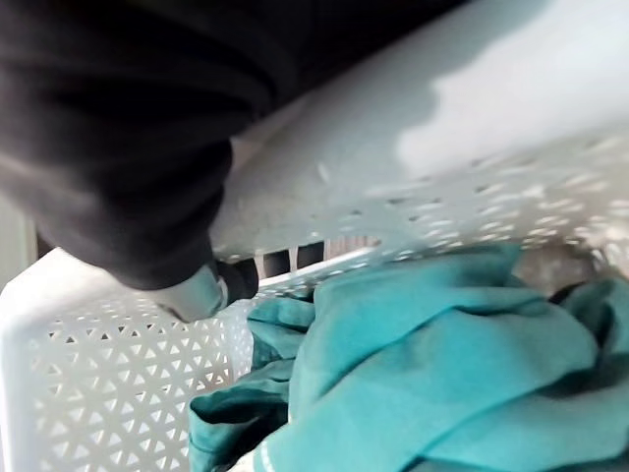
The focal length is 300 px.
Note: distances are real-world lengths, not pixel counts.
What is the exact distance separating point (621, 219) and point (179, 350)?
0.805ft

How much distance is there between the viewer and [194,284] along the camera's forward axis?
3.20 inches

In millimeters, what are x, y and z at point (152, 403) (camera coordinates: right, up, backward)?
(-98, -100, -190)

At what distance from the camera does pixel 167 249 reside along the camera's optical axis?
6.3 cm

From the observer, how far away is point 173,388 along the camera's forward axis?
19.8 cm

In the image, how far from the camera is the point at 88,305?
0.478 feet

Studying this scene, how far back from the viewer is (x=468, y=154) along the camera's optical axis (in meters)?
0.060

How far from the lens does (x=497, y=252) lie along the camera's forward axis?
0.126 metres

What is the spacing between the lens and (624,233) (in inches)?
4.84

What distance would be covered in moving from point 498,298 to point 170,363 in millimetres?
197

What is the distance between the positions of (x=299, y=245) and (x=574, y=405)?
89 mm

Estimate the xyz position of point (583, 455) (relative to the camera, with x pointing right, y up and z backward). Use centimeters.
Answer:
(6.8, -5.1, -7.0)

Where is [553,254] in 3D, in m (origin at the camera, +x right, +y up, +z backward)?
(0.124, -0.003, -0.147)

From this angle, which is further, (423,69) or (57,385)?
(57,385)

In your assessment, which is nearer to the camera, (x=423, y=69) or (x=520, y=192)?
(x=423, y=69)

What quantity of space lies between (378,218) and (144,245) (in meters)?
0.061

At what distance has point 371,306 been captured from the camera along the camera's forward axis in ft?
0.348

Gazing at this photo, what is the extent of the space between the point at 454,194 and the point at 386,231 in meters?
0.027

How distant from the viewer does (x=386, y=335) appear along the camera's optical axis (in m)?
0.101

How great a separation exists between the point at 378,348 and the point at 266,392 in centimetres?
10.7

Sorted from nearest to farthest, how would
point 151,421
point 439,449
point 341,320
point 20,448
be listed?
point 439,449
point 341,320
point 20,448
point 151,421

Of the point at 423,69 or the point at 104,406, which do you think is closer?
the point at 423,69

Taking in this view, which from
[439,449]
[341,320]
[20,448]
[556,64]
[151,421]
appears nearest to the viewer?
[556,64]
